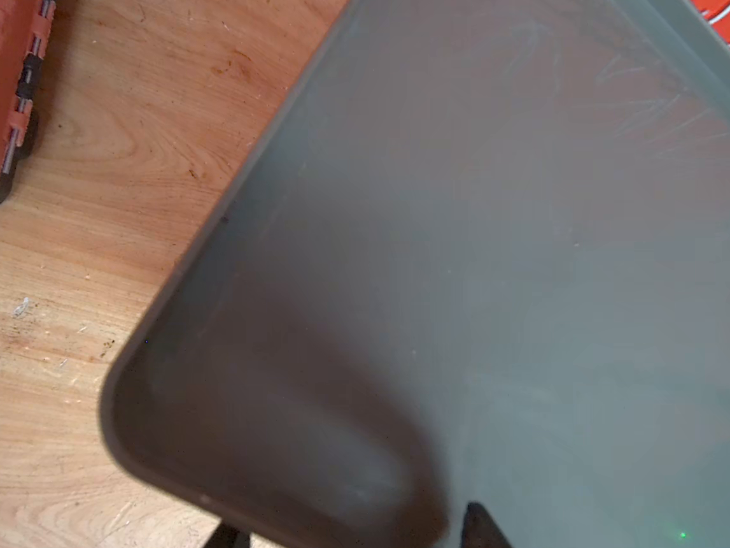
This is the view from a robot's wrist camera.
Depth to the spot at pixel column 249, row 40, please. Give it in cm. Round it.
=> 32
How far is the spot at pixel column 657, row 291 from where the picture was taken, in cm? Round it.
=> 14
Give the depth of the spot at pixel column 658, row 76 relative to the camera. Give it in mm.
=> 163
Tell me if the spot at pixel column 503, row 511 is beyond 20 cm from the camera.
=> no
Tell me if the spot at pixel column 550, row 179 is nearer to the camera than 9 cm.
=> no
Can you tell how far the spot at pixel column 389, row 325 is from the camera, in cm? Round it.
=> 11
